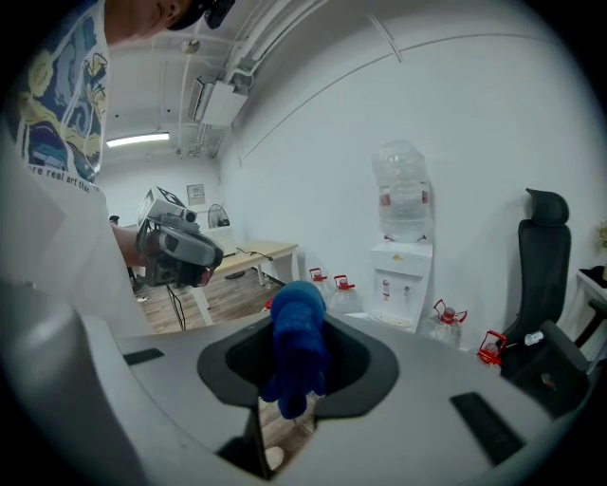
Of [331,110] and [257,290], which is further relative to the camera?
[257,290]

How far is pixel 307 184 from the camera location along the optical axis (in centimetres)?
131.3

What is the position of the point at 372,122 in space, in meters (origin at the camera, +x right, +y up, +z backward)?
(0.479, 0.826, -0.768)

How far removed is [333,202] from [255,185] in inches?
55.69

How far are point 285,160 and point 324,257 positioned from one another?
1.140 m

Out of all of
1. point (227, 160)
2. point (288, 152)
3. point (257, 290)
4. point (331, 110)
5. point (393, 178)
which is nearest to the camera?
point (393, 178)

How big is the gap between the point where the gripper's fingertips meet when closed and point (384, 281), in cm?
75.2

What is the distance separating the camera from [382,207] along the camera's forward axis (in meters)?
0.685

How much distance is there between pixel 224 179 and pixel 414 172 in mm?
3809

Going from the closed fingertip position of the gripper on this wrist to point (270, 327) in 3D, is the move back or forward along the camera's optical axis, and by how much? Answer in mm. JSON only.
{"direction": "back", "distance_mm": 22}

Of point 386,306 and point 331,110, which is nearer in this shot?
point 386,306

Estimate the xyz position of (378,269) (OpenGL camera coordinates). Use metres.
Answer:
(0.400, -0.141, -0.699)

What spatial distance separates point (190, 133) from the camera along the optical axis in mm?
2211

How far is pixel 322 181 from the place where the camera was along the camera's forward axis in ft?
3.882

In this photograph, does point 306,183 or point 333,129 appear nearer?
point 333,129

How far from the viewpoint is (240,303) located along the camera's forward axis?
171.5 cm

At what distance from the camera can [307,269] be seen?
1.539 metres

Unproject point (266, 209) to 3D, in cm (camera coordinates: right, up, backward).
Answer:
(-49.4, 45.4, -191.4)

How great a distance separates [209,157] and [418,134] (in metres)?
4.582

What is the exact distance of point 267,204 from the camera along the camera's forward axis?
1882 mm

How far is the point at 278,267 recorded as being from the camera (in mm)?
2026

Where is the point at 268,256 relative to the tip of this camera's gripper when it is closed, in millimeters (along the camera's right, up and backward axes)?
(-275, -67, -1063)

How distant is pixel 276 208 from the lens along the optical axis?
1753mm

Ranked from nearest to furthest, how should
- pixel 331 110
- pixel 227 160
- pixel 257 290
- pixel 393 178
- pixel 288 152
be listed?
pixel 393 178
pixel 331 110
pixel 288 152
pixel 257 290
pixel 227 160

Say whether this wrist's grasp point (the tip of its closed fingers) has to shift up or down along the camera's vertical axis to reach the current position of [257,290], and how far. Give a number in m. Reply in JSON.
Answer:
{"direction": "down", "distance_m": 0.669}

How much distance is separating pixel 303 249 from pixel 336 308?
0.708 metres

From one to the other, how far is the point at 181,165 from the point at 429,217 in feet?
15.672
